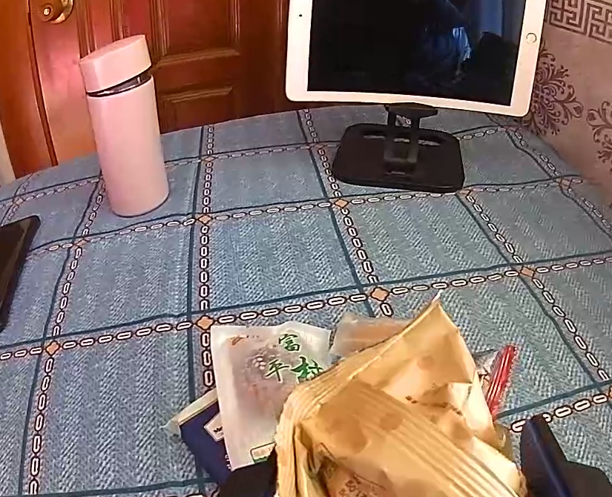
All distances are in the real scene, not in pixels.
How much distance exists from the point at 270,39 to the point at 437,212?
69.6 centimetres

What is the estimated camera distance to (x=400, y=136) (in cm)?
48.5

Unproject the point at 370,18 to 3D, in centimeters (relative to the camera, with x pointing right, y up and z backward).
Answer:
(4.8, 21.3, -38.1)

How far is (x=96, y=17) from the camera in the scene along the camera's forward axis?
82.7 cm

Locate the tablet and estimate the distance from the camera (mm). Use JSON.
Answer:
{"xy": [414, 19], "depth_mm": 377}

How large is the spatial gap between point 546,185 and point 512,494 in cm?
44.6

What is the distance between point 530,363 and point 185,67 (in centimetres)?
92.2

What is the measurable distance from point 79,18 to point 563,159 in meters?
0.971

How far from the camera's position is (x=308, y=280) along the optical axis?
13.46 inches

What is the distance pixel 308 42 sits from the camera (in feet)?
1.303

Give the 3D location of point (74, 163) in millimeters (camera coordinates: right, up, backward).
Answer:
(-312, 119, -547)

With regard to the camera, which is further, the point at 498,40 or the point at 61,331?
the point at 498,40

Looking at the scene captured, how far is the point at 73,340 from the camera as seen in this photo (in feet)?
1.012

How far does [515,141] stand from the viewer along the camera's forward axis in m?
0.524

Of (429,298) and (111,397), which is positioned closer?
(111,397)

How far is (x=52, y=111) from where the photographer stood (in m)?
0.917

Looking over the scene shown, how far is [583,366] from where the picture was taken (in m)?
0.258

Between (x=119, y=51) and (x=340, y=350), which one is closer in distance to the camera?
(x=340, y=350)
